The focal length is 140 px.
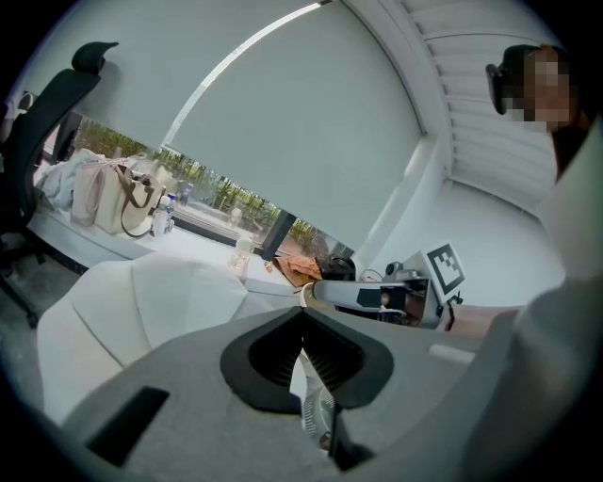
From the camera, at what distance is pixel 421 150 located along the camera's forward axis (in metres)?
1.27

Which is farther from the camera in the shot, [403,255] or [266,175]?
[403,255]

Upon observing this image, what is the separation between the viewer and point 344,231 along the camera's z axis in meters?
1.26

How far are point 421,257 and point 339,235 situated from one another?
1.14m

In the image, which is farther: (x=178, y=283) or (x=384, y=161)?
(x=384, y=161)

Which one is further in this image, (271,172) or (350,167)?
(350,167)

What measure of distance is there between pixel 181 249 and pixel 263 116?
798 millimetres

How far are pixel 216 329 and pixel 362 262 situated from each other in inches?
61.85

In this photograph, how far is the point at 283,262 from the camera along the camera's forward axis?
1.06 meters

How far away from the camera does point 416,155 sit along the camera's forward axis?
130.2 centimetres

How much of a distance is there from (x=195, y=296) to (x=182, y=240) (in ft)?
1.18

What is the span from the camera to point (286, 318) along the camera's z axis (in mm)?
90

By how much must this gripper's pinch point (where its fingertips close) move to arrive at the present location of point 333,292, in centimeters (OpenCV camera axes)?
(3.5, 1.9, 7.1)

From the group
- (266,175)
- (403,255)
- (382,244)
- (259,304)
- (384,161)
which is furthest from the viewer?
(403,255)

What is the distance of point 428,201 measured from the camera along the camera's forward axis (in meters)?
1.58

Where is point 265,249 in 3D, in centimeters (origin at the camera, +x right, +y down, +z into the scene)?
(-26.7, 8.1, 104.2)

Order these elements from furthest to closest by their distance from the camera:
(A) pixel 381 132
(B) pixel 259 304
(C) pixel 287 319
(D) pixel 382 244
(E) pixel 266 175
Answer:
1. (D) pixel 382 244
2. (A) pixel 381 132
3. (E) pixel 266 175
4. (B) pixel 259 304
5. (C) pixel 287 319

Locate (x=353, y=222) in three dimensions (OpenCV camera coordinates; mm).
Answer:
(492, -145, 1277)

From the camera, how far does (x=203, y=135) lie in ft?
1.70

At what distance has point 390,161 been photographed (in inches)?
46.38

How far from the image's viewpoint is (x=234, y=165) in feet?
2.13

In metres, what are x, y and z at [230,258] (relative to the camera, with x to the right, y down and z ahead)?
(-0.423, 0.122, 0.799)

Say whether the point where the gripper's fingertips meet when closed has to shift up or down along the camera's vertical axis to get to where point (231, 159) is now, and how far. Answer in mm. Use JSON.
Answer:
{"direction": "up", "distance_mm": 455}

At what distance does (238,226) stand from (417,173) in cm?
195.1

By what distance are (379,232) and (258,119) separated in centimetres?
145.7

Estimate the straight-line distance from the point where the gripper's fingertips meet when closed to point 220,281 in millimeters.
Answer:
563

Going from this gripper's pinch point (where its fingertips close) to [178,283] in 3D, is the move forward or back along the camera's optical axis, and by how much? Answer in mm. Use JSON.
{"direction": "forward", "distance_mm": 318}
